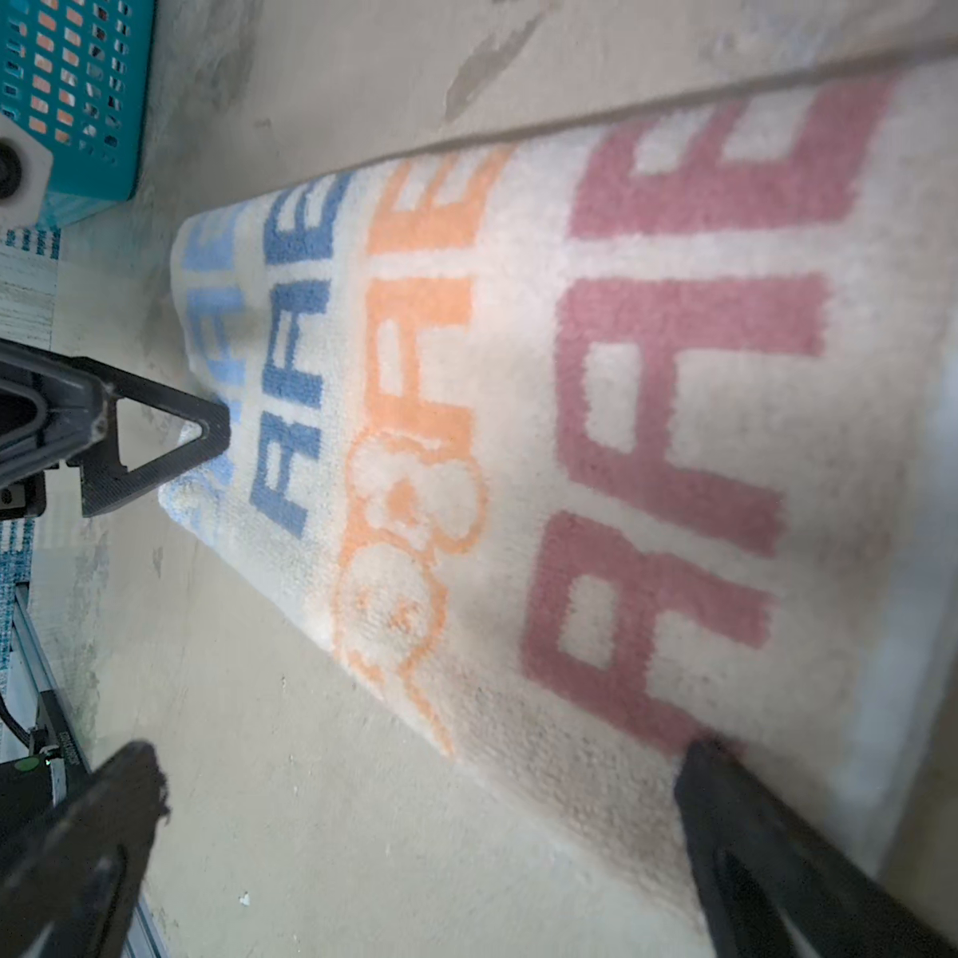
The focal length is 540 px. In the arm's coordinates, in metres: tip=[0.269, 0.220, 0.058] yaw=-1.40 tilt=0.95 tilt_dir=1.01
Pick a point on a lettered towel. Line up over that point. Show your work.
Lettered towel: pixel (634, 384)
Where the gripper would land: (541, 724)
Gap right in the picture ≈ 0.030 m
Gap up in the picture ≈ 0.066 m
Picture right, in the arm's axes = (cos(yaw), sin(yaw)) = (cos(-1.40), sin(-1.40)) = (0.170, -0.985)
Picture up, in the arm's axes = (-sin(yaw), cos(yaw)) = (0.985, 0.170)
Move = gap right · picture right + gap up · picture up = 0.030 · (0.170, -0.985) + 0.066 · (0.985, 0.170) = (0.070, -0.018) m
Goal = tip + move = (0.269, 0.220) + (0.070, -0.018) = (0.339, 0.202) m
Distance to move = √(0.070² + (-0.018)²) = 0.072 m
Already lined up (within 0.02 m)? 0.072 ≥ 0.02, so no
